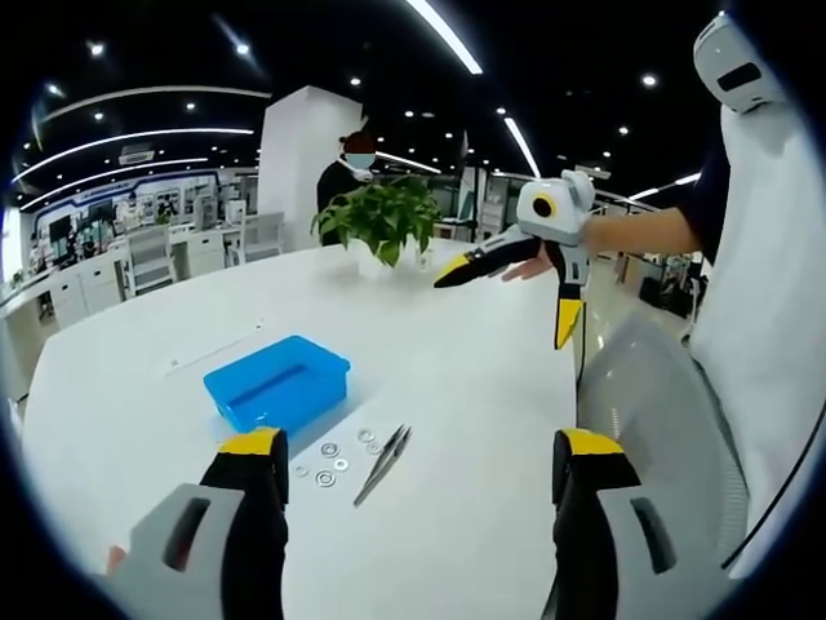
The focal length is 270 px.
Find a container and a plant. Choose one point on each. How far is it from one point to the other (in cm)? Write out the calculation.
Container: at (282, 386), depth ≈ 34.1 cm
Plant: at (377, 213), depth ≈ 70.9 cm
Offset in the image plane ≈ 38.2 cm
Depth offset = 70.9 − 34.1 = 36.8 cm
Straight-line distance = √(offset in the image plane² + depth offset²) = √(38.2² + 36.8²) = 53.0 cm
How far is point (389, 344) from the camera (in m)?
0.495
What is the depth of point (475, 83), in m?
2.551
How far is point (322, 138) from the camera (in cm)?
273.9
